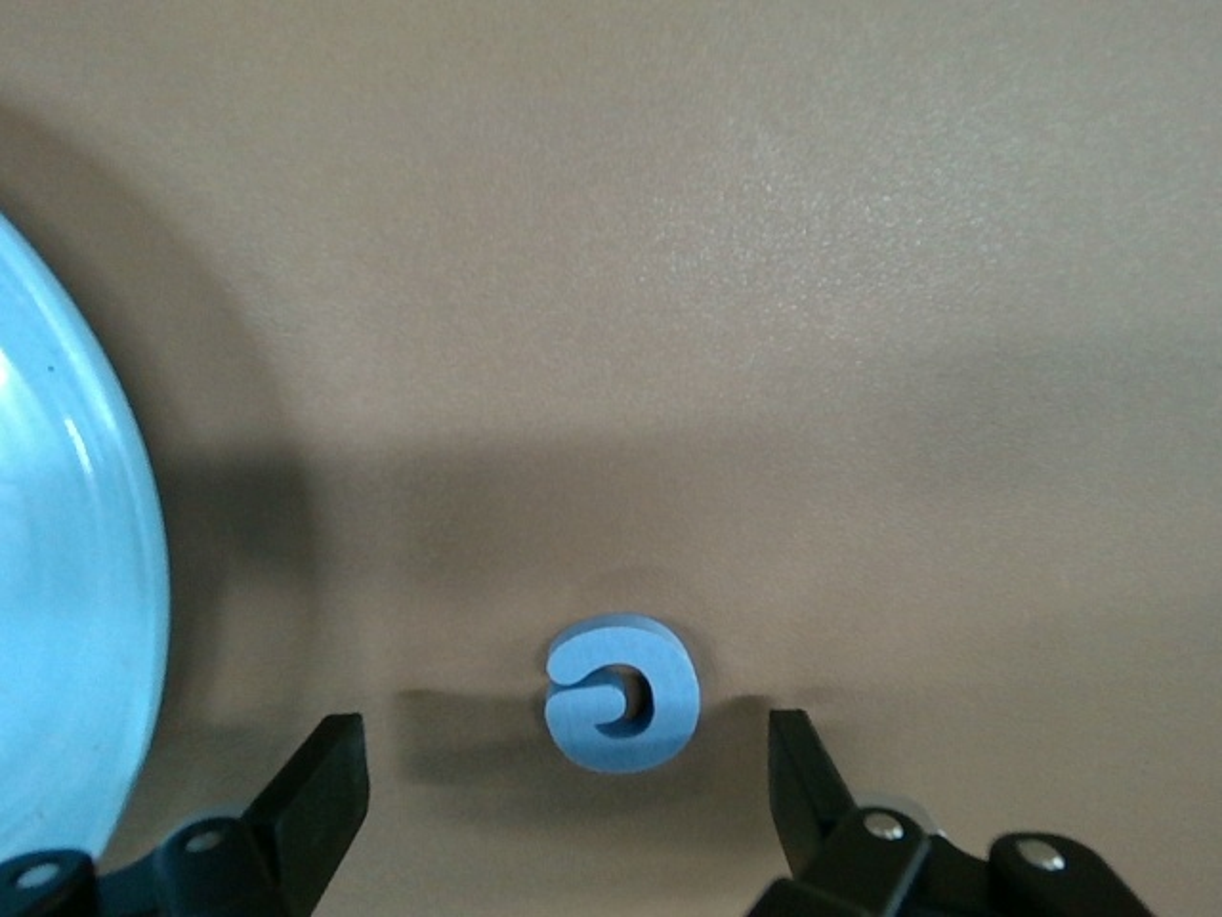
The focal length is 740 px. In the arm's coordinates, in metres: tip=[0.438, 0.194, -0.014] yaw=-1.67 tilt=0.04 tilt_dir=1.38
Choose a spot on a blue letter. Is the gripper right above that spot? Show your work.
Blue letter: pixel (625, 694)
Where the gripper would land: (566, 730)
Gap right in the image ≈ 0.014 m
Gap up in the image ≈ 0.013 m
Image right, in the arm's axes = (cos(yaw), sin(yaw)) = (cos(-1.67), sin(-1.67)) = (-0.099, -0.995)
Image up, in the arm's axes = (-sin(yaw), cos(yaw)) = (0.995, -0.099)
Move = gap right × image right + gap up × image up = 0.014 × (-0.099, -0.995) + 0.013 × (0.995, -0.099) = (0.012, -0.015) m
New position = tip + move = (0.438, 0.194) + (0.012, -0.015) = (0.450, 0.179) m
Distance to move = √(0.012² + (-0.015)²) = 0.019 m
Lined up (within 0.02 m)? 0.019 < 0.02, so yes
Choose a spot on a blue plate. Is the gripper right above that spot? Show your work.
Blue plate: pixel (67, 612)
Where the gripper would land: (566, 730)
Gap right in the image ≈ -0.098 m
Gap up in the image ≈ 0.031 m
Image right, in the arm's axes = (cos(yaw), sin(yaw)) = (cos(-1.67), sin(-1.67)) = (-0.099, -0.995)
Image up, in the arm's axes = (-sin(yaw), cos(yaw)) = (0.995, -0.099)
Move = gap right × image right + gap up × image up = -0.098 × (-0.099, -0.995) + 0.031 × (0.995, -0.099) = (0.041, 0.094) m
New position = tip + move = (0.438, 0.194) + (0.041, 0.094) = (0.479, 0.288) m
Distance to move = √(0.041² + 0.094²) = 0.103 m
Lined up (within 0.02 m)? 0.103 ≥ 0.02, so no
